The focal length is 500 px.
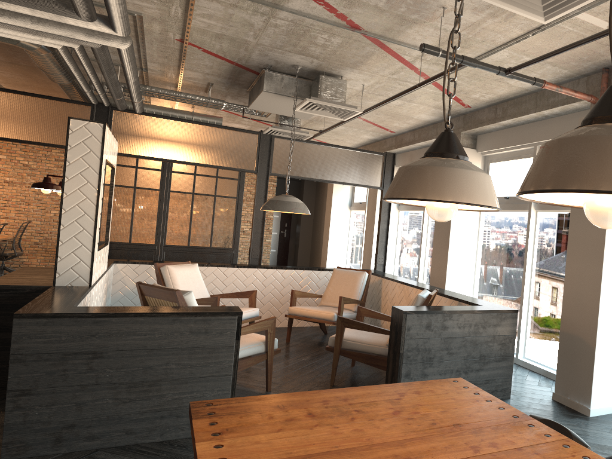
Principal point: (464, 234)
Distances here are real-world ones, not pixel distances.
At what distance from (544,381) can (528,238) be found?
1.65m

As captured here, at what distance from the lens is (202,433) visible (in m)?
1.55

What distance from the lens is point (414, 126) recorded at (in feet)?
25.4

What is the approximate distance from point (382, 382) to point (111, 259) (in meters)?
3.79

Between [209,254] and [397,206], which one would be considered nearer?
[209,254]

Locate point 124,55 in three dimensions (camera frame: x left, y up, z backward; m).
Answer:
(2.79, 1.46, -4.07)

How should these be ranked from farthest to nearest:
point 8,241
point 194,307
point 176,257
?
point 8,241
point 176,257
point 194,307

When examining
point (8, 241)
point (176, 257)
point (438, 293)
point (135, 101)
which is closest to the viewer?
point (438, 293)

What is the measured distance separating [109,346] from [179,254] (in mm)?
5284

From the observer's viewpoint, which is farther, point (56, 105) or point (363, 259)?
point (363, 259)

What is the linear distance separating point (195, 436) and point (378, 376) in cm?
353

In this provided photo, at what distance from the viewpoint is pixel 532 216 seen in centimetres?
593

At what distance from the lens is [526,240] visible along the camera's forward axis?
19.5ft

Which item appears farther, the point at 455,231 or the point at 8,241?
the point at 8,241

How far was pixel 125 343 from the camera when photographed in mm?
3041

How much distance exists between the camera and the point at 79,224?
3.83m

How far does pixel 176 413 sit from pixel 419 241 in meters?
5.59

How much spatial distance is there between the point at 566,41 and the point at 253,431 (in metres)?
3.59

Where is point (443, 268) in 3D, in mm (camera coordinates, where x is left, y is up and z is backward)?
(280, -468, -6810)

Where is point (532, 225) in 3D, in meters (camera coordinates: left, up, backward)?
(-0.82, 0.11, -5.93)

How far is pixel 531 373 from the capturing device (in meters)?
5.56

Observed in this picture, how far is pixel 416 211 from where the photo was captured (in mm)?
8772

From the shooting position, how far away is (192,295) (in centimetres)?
369
